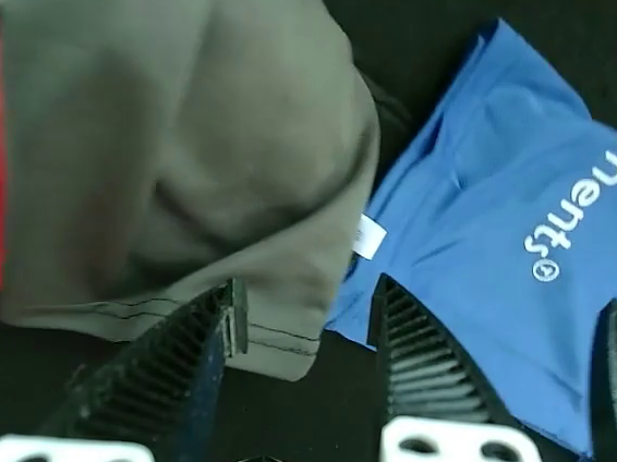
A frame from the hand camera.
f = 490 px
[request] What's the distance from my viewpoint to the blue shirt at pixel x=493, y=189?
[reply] Close to 256 millimetres.
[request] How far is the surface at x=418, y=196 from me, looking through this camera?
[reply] 254 millimetres.
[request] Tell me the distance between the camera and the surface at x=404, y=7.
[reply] 242 millimetres.
